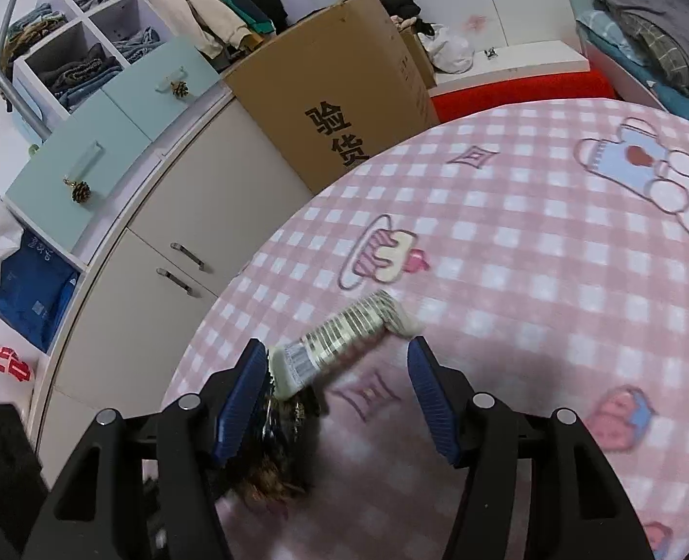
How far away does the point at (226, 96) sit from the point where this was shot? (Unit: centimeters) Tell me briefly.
Around 72cm.
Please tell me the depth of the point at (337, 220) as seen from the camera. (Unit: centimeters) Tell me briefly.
I'd estimate 21cm.
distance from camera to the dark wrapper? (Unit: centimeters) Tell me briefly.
I'd say 11cm.
